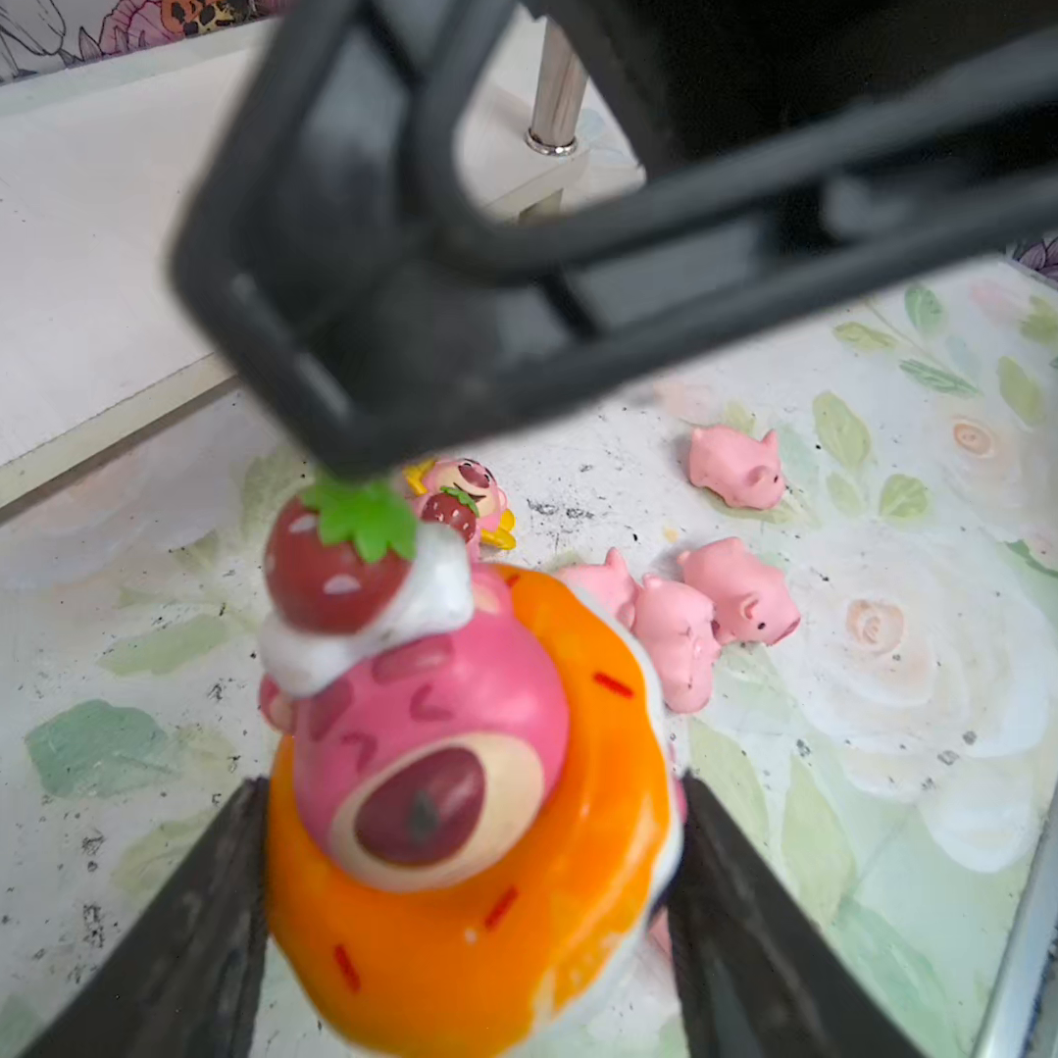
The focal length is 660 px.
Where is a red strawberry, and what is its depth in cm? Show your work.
Pixel: (342, 545)
Opposite edges: (265, 550), (409, 562)
Size in pixels = sqrt((409 - 265)^2 + (562 - 550)^2) = 144 px
Actual size ≈ 1.6 cm
Depth = focal length * actual size / size in pixels = 660 * 1.6 / 144 = 7.3 cm
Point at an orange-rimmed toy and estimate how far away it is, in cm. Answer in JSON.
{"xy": [447, 970], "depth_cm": 7.0}
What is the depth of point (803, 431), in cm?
36.3
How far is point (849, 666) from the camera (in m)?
0.284
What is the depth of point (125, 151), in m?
0.330
